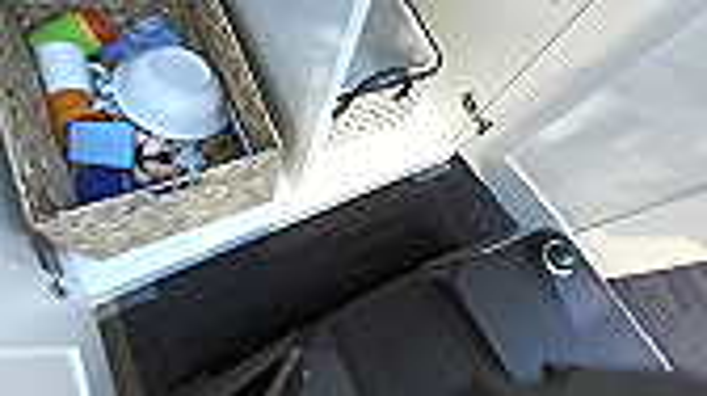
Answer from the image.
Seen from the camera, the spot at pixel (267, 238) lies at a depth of 0.765 metres.
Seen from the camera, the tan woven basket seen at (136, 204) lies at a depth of 0.473 metres.
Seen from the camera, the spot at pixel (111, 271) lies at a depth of 0.602 metres.
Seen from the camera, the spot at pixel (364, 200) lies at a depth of 0.850 metres.
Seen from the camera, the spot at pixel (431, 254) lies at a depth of 0.844 metres.
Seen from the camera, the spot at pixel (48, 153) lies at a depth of 0.535 metres.
